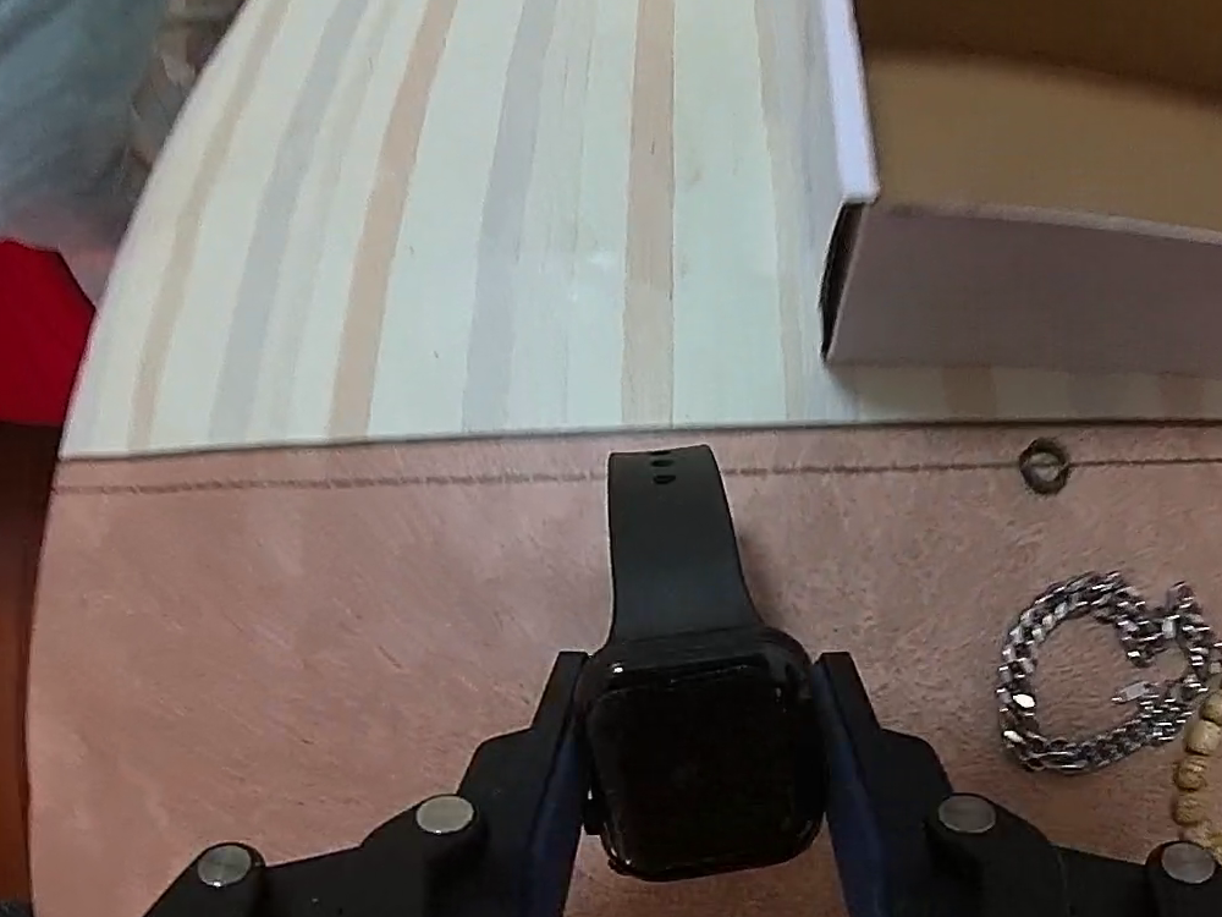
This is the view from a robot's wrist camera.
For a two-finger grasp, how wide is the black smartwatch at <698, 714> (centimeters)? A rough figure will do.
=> About 3 centimeters.
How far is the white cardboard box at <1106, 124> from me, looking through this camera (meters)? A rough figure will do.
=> About 0.20 meters.
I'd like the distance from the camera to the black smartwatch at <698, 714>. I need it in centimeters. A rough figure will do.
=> About 10 centimeters.
